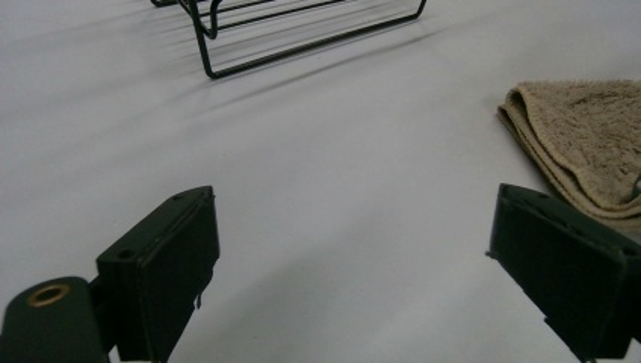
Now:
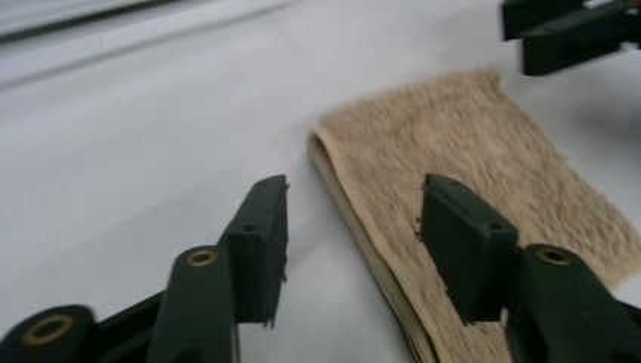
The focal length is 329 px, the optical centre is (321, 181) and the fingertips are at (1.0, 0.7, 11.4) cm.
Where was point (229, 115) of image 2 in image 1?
[429, 95]
